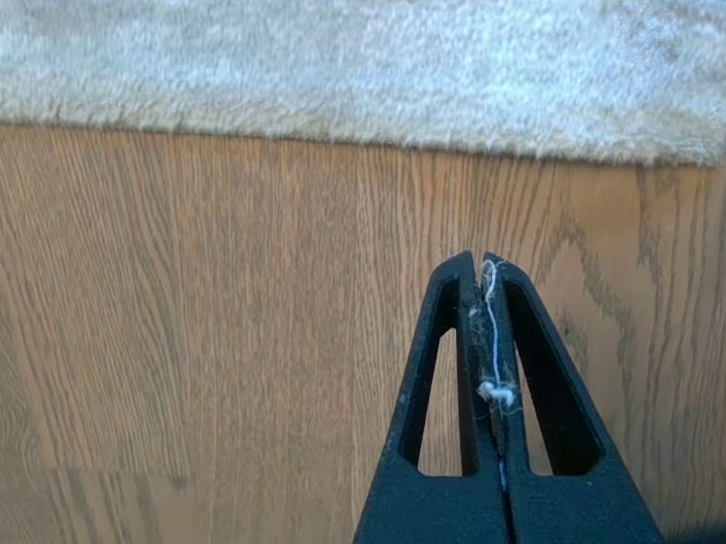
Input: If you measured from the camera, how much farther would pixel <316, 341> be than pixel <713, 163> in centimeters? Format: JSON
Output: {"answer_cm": 7.8}
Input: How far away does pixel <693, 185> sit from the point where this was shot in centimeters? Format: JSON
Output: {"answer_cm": 40.9}
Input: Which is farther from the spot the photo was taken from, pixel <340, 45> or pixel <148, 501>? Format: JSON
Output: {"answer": "pixel <148, 501>"}
